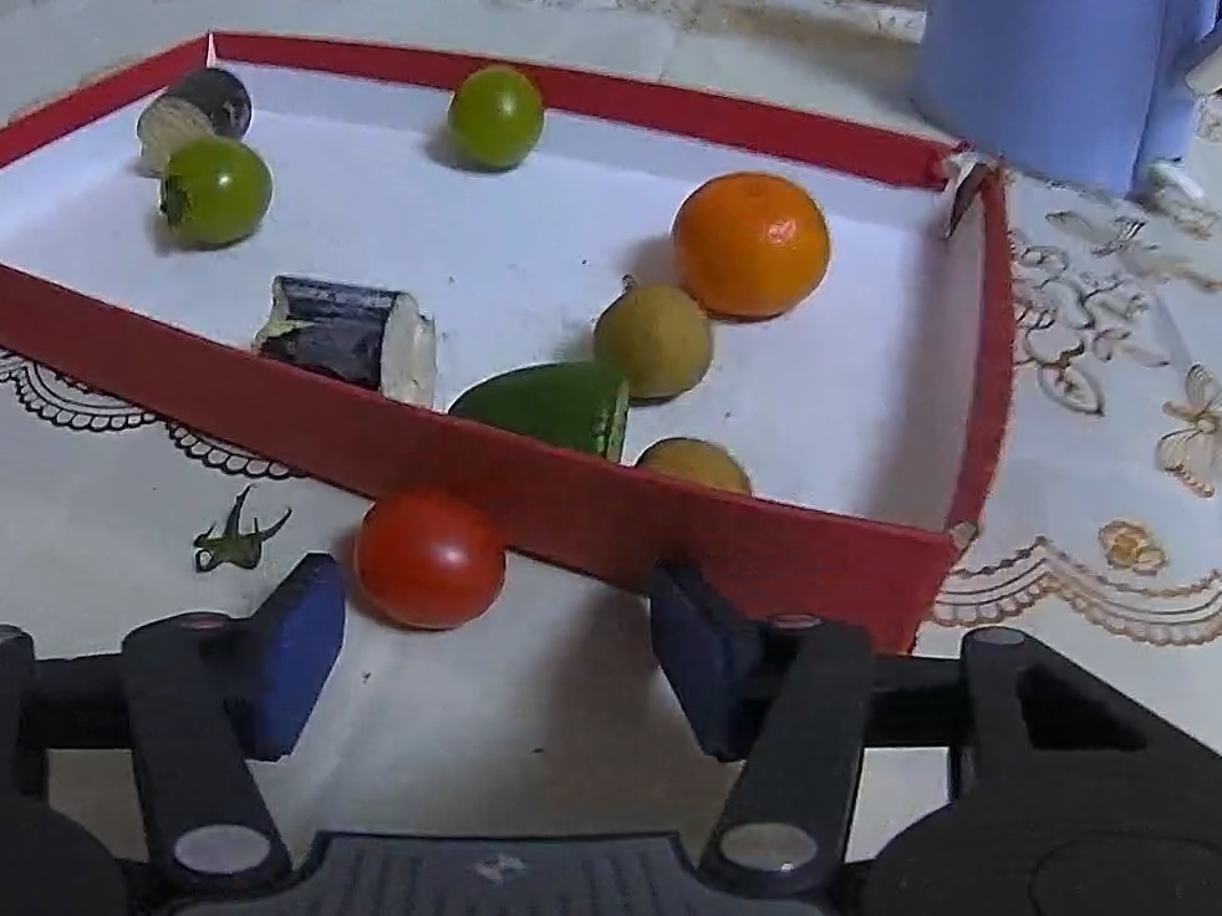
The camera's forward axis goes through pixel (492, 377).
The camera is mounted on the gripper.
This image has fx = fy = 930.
where is the blue kettle relative to the camera? answer as x, y, z in centimeters, using x right, y up, z forward.

[24.6, 13.3, 32.2]

